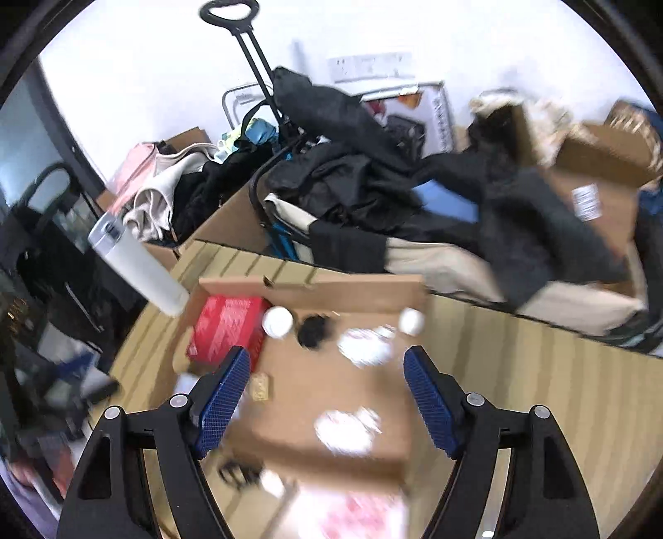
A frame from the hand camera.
> Which lies at a shorter distance from the camera: pixel <350, 168> or the shallow cardboard tray at <315, 288>?
A: pixel <350, 168>
B: the shallow cardboard tray at <315, 288>
B
> Give an estimate of the distance between the shallow cardboard tray at <315, 288> and pixel <354, 468>.
A: 92.9 cm
B: 20.9 cm
C: 44.0 cm
B
> What is the Euclidean distance between the small yellow tag at <260, 386> and the tall white bottle at <137, 270>?
A: 12.7 cm
B: 26.4 cm
C: 113.3 cm
D: 54.6 cm
B
> The tall white bottle at <137, 270> is how far from the camera?
A: 19.9 cm
B: 82.8 cm
C: 51.5 cm
D: 32.0 cm
D
> Judging from the image, how far is pixel <378, 114> from the red box at <226, 330>?
A: 127.5 cm
B: 60.5 cm
B
> Looking at this photo, what's the depth of the red box at <226, 330>?
A: 31.5 cm
B: 18.1 cm
C: 10.3 cm
A
> If I'm looking through this camera, how far away is the small yellow tag at <260, 386>?
A: 2.7 cm
B: 6.0 cm
C: 13.2 cm
D: 28.9 cm
D
> the depth at pixel <378, 114>?
A: 35.0 cm
B: 54.5 cm
B
